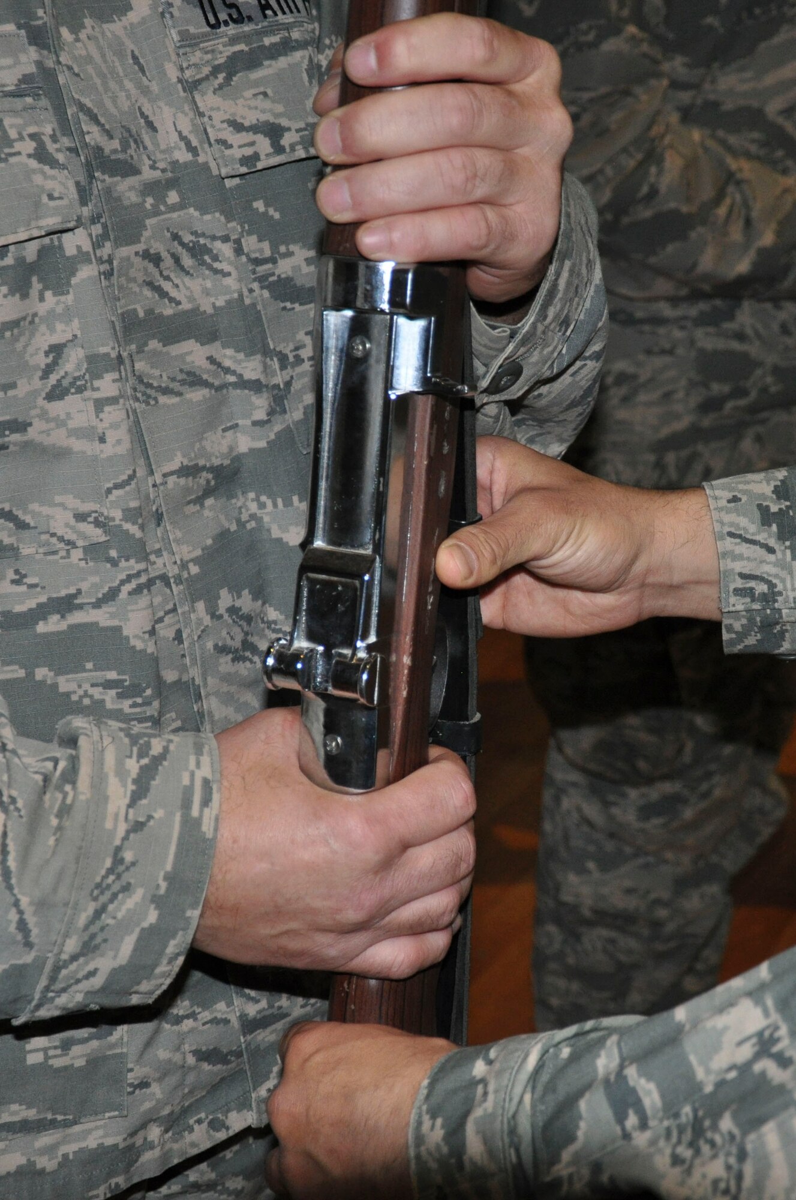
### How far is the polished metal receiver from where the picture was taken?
791 mm

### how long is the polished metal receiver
250 mm

